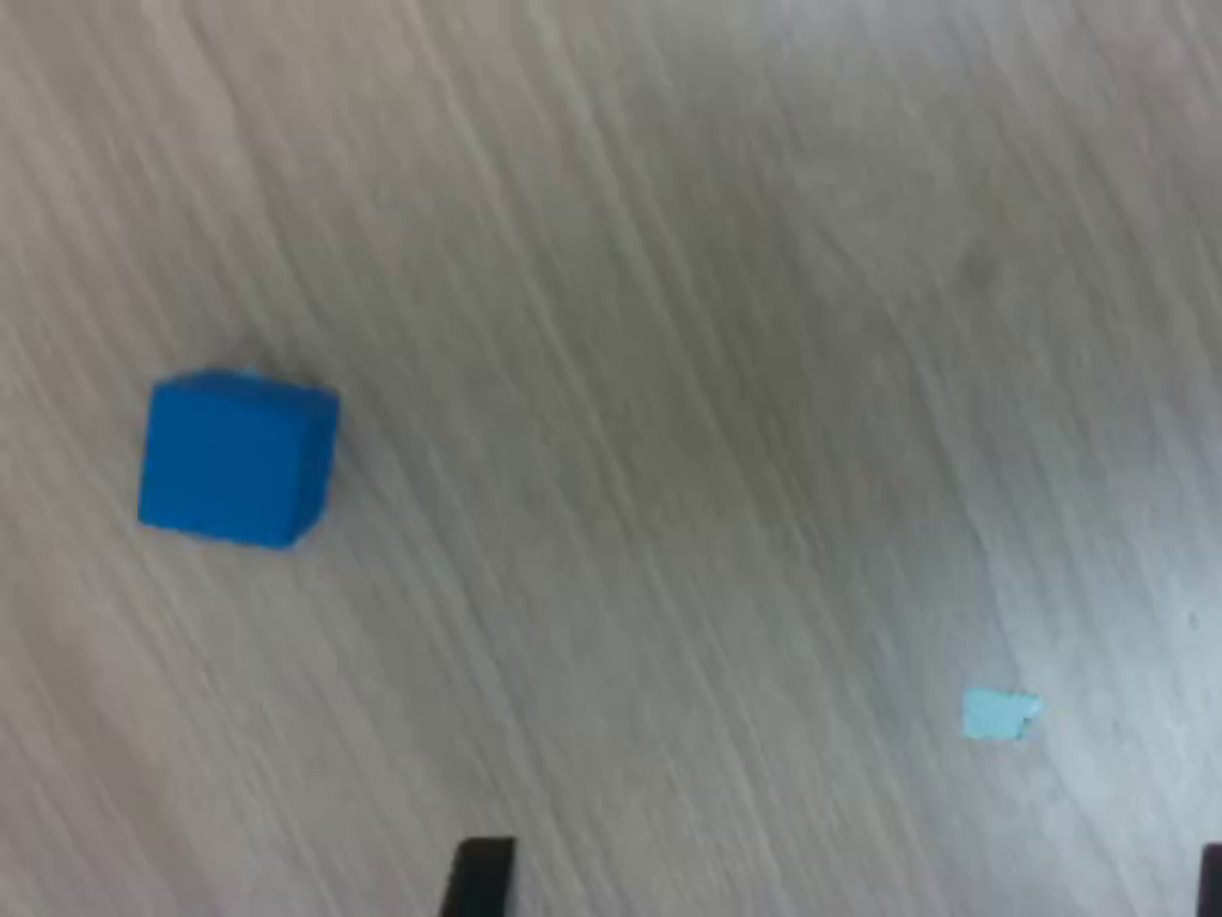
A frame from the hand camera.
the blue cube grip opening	3 cm
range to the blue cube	20 cm
